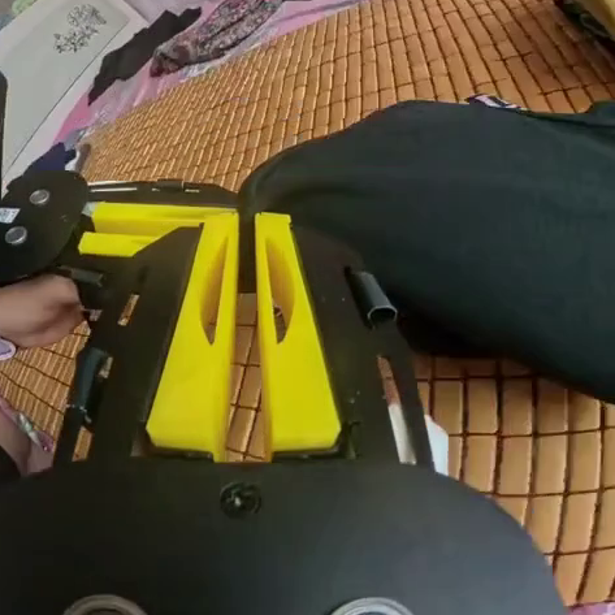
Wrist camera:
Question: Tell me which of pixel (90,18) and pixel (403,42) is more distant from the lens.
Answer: pixel (90,18)

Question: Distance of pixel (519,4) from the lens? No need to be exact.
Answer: roughly 33 cm

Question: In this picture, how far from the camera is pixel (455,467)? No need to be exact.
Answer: roughly 22 cm

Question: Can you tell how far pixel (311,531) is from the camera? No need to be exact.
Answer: roughly 5 cm

